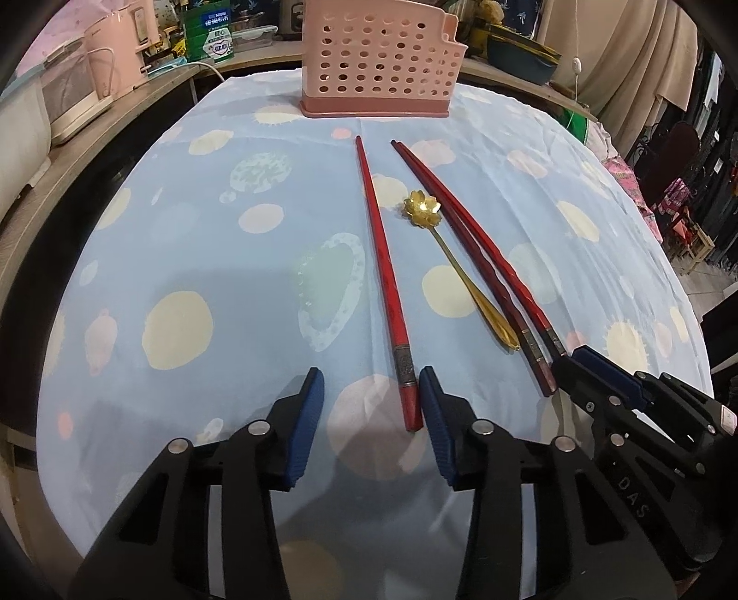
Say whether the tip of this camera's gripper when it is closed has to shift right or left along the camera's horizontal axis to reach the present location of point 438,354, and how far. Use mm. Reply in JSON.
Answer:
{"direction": "right", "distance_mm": 34}

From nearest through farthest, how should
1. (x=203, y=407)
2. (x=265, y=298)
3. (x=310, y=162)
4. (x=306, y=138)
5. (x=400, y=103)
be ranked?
(x=203, y=407), (x=265, y=298), (x=310, y=162), (x=306, y=138), (x=400, y=103)

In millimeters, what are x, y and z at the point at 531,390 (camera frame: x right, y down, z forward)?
(86, 49, 128)

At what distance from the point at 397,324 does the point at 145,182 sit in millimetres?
262

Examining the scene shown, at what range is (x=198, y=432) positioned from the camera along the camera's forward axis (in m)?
0.10

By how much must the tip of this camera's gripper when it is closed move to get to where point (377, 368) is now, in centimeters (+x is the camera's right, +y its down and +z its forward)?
(0.4, -0.3, -0.1)

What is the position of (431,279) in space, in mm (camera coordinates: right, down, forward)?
(35, -11, 159)

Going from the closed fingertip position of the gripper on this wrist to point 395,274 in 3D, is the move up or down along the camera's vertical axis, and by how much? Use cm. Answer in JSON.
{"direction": "up", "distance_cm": 4.8}

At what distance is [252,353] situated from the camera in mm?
127

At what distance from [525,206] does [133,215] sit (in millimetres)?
331

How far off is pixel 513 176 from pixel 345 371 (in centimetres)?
23.5

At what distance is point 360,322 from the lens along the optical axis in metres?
0.14

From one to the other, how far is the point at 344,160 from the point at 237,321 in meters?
0.15

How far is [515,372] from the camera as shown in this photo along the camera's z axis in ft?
0.44

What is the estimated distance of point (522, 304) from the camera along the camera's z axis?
156 mm

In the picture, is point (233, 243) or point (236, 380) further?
point (233, 243)

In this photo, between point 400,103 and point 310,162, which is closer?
point 310,162

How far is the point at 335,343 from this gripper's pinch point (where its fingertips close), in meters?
0.02

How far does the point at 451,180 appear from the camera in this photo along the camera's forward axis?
0.691ft

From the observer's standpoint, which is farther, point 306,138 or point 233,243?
point 306,138

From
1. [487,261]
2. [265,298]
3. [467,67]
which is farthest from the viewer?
[467,67]

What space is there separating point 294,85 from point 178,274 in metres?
0.34

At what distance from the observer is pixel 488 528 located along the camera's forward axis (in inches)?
1.60

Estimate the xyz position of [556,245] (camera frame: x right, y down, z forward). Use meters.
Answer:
(0.147, -0.042, 0.187)

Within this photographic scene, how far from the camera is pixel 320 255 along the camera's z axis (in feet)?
0.52

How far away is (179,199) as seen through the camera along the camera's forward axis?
0.18 m

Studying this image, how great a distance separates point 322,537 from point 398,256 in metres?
0.15
